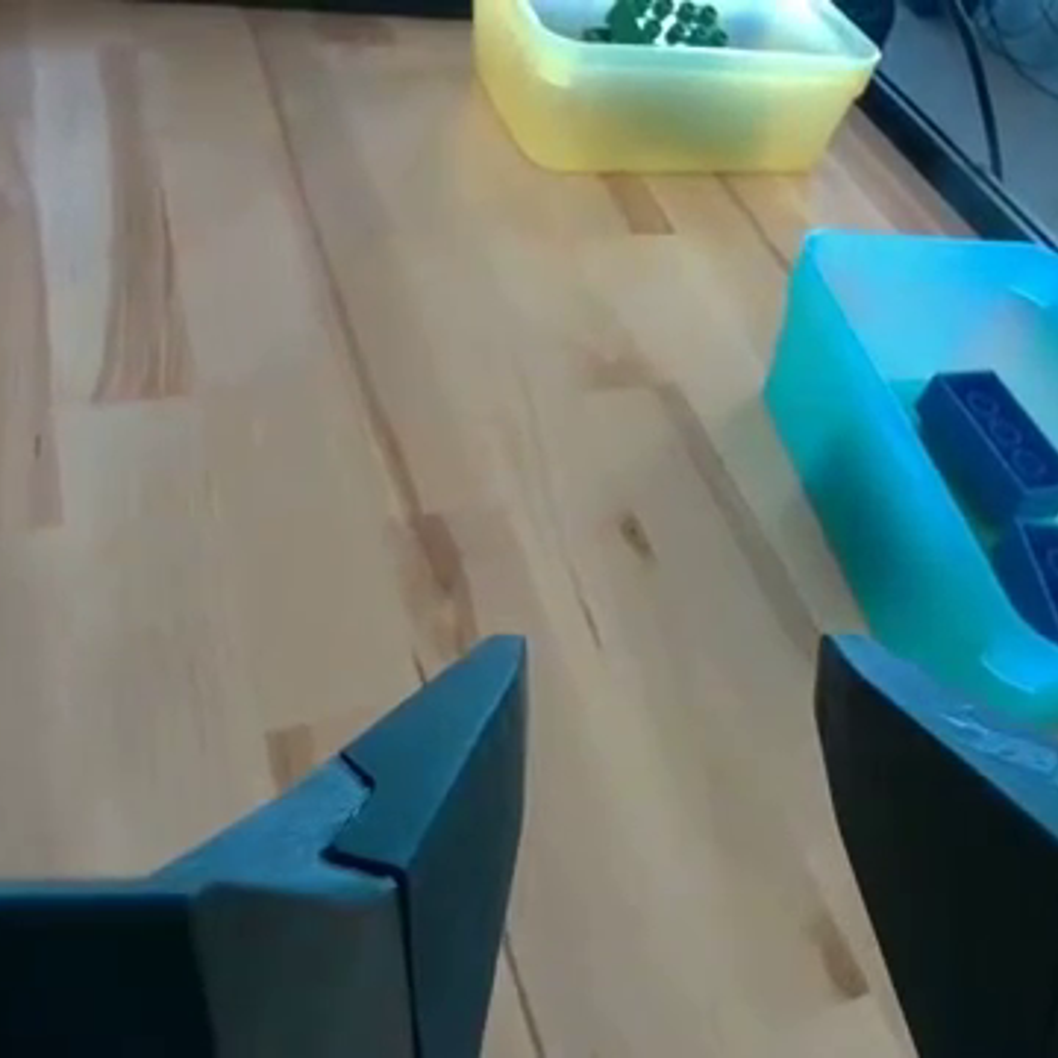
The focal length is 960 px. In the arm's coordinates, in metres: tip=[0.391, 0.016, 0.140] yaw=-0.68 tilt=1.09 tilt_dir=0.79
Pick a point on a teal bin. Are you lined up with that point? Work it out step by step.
Teal bin: at (847, 442)
Going straight down, the gripper lands at: (525, 1024)
Offset right in the image ~ 0.093 m
Offset up in the image ~ 0.176 m
Image right, in the arm's axes = (cos(yaw), sin(yaw)) = (cos(-0.68), sin(-0.68)) = (0.778, -0.629)
Image up, in the arm's axes = (-sin(yaw), cos(yaw)) = (0.629, 0.778)
Move = offset right * image right + offset up * image up = 0.093 * (0.778, -0.629) + 0.176 * (0.629, 0.778) = (0.183, 0.078) m
Goal = tip + move = (0.391, 0.016) + (0.183, 0.078) = (0.574, 0.094) m
Distance to move = sqrt(0.183**2 + 0.078**2) = 0.199 m
Lined up (within 0.02 m)? 0.199 >= 0.02, so no
